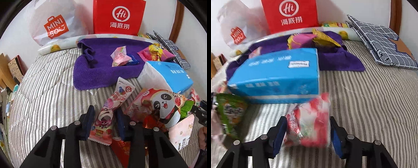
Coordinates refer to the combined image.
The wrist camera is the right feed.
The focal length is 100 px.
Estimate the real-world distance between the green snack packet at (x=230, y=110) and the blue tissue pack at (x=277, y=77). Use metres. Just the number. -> 0.091
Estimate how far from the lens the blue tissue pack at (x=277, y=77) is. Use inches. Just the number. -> 4.3
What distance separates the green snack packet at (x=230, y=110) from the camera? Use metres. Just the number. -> 0.097
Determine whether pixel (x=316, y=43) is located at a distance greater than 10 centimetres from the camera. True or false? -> True
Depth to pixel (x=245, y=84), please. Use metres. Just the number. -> 0.113
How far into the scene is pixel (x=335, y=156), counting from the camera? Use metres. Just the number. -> 0.089
